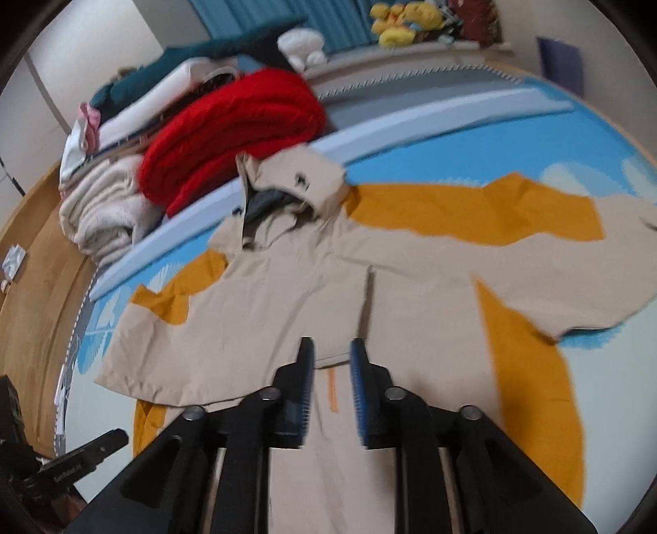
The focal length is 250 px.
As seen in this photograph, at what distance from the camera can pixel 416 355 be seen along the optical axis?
229 millimetres

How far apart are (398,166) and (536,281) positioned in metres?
0.31

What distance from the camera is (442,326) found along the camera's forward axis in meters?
0.23

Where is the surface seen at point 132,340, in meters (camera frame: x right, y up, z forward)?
(-0.325, -0.102, 0.317)

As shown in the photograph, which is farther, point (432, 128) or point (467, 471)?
point (432, 128)

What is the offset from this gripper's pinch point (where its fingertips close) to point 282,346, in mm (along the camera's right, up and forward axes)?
(-55, -43, 155)

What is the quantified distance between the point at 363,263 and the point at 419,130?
1.190 feet

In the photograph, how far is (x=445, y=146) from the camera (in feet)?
1.35

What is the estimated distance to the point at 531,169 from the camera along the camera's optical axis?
30.5 cm

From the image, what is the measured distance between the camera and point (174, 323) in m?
0.38

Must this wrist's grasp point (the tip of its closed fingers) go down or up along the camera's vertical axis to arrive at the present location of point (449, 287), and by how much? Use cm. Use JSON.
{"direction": "up", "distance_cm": 2.6}

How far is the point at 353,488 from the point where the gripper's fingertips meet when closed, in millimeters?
160

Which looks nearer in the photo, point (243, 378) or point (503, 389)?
point (503, 389)

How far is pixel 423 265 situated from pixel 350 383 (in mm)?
155

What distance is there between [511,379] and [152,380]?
0.48 m

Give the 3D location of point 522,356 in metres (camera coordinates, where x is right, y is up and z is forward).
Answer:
(0.181, -0.072, 0.177)

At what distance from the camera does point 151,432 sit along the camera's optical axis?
27.1cm

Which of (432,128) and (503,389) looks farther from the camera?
(432,128)

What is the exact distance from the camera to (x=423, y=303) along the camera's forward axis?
0.26 meters

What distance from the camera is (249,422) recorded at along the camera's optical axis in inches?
2.54

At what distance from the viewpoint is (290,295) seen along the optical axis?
1.058ft

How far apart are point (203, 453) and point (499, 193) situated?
39.0 cm

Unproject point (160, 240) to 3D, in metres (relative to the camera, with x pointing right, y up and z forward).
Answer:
(-0.469, 0.107, 0.588)

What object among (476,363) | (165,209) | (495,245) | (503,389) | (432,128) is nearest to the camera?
(503,389)

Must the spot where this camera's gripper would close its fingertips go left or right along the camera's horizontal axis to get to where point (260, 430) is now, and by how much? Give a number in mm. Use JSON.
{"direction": "left", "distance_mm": 21}

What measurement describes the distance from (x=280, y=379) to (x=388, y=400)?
4.2cm

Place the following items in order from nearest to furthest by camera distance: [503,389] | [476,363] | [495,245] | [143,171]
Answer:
[503,389], [476,363], [495,245], [143,171]
